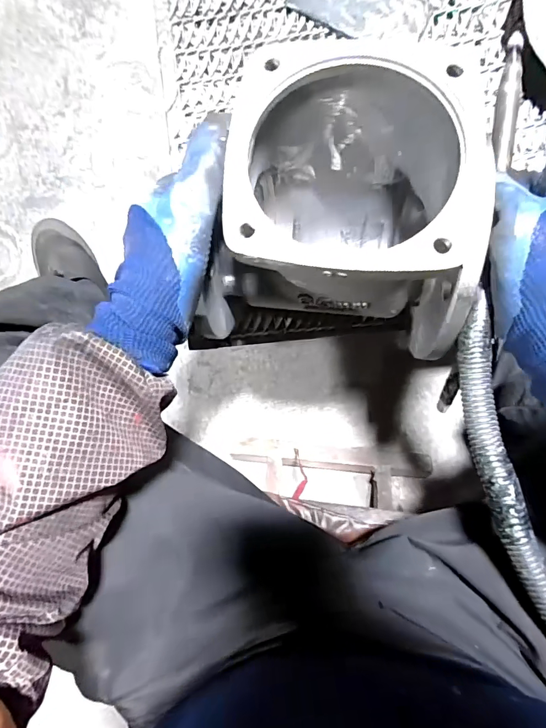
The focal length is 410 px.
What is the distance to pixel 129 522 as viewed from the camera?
296mm

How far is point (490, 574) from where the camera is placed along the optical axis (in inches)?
11.60

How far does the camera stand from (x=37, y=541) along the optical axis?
21.6cm

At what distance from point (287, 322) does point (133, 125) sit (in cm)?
43.1

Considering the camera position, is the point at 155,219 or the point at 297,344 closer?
the point at 155,219

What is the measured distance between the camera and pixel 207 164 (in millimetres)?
245

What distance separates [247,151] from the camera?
0.855 ft

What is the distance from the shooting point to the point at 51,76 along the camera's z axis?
63.2 centimetres

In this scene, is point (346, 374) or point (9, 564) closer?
point (9, 564)

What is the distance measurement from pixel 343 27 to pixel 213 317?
0.329 metres

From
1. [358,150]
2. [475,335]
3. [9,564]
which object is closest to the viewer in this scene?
[9,564]

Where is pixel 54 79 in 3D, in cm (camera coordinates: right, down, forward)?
(-33.9, -44.1, 63.3)

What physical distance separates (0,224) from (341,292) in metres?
0.639

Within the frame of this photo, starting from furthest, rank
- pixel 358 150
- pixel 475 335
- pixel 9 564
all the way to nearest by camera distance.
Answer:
1. pixel 358 150
2. pixel 475 335
3. pixel 9 564

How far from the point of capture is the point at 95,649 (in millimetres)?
285

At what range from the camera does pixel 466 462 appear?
0.643m

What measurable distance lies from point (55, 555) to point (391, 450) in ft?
1.706

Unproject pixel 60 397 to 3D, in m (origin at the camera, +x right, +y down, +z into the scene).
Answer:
(-0.112, 0.018, 0.215)

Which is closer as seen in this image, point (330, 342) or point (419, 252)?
point (419, 252)

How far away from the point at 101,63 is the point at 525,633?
0.848m

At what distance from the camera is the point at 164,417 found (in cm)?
66.7

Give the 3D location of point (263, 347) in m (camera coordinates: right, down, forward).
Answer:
(-0.015, -0.026, 0.664)

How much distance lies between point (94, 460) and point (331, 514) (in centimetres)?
29.4
